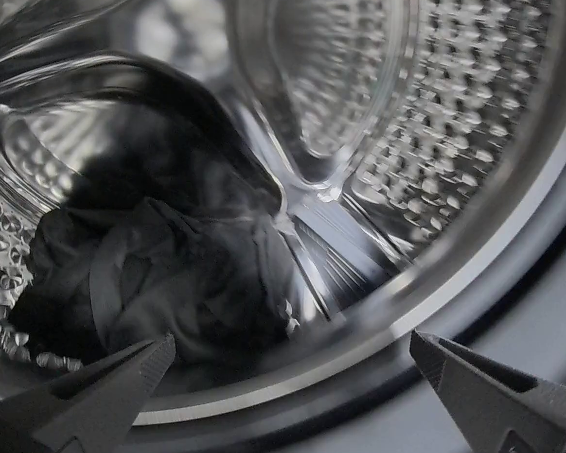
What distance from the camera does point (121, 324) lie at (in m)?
0.148

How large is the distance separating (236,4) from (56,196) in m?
0.262

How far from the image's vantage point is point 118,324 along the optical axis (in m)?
0.148

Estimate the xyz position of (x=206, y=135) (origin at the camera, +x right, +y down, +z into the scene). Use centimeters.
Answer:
(-8.0, -9.4, 24.7)

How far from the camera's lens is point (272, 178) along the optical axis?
0.295 meters

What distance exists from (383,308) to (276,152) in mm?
201

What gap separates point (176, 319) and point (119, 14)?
233 millimetres

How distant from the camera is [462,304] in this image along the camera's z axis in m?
0.100

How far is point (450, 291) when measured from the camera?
4.18 inches

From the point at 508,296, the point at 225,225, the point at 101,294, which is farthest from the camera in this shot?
the point at 225,225

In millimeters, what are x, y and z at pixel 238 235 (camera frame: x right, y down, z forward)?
(-50, 10, 286)

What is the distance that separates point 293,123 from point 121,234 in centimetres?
20.4

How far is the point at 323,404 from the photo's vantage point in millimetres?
102

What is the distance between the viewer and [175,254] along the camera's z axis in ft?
0.688

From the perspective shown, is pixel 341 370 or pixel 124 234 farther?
pixel 124 234

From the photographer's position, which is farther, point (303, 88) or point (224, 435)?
point (303, 88)

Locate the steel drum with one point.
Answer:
[442, 31]

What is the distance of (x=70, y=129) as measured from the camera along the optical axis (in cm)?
19.1
